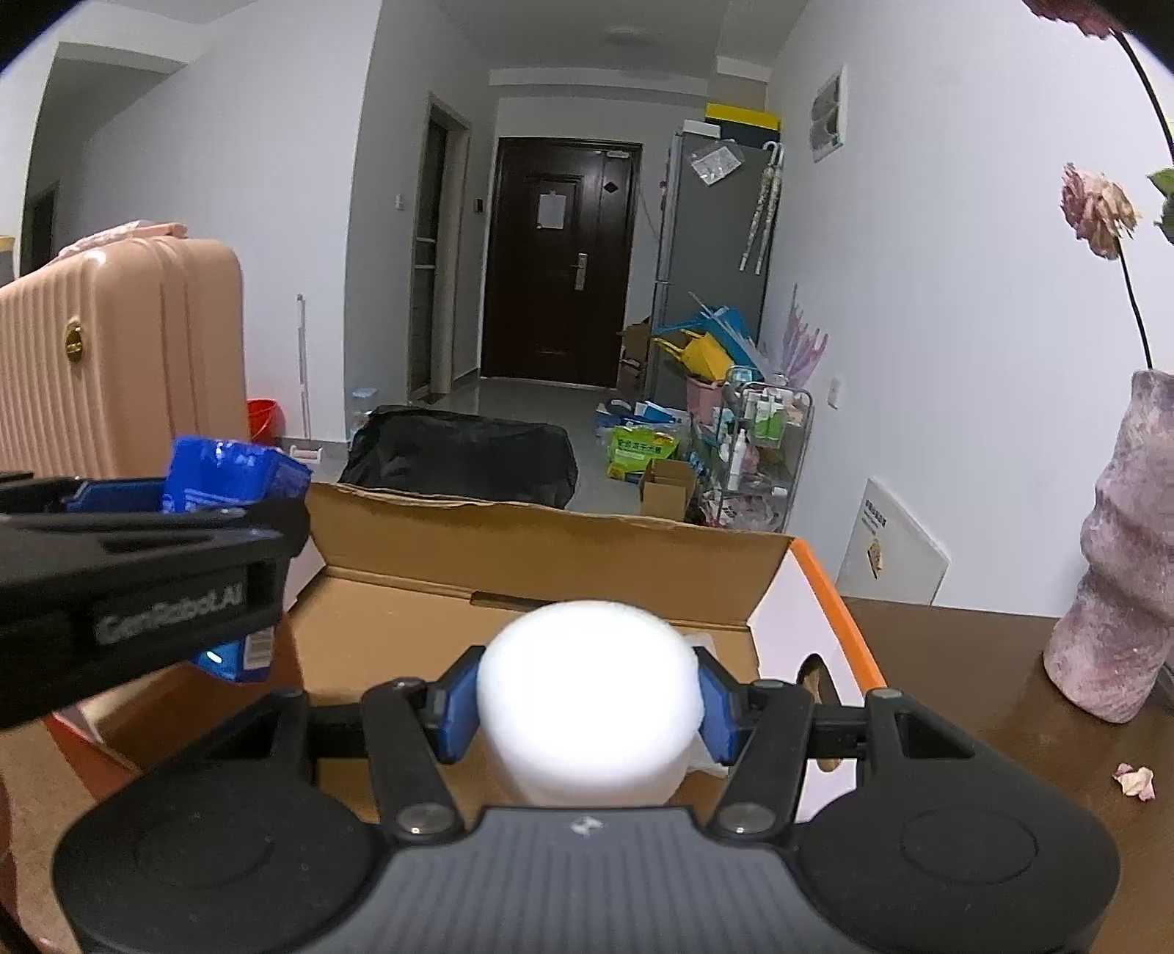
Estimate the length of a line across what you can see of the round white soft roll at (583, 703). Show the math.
Real size ~ 4.8 cm
Endpoints: (477, 706), (702, 701)
Apparent size = sqrt((702 - 477)**2 + (706 - 701)**2) = 225 px
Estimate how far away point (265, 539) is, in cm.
8.9
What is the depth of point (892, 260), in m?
1.089
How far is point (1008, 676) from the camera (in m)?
0.295
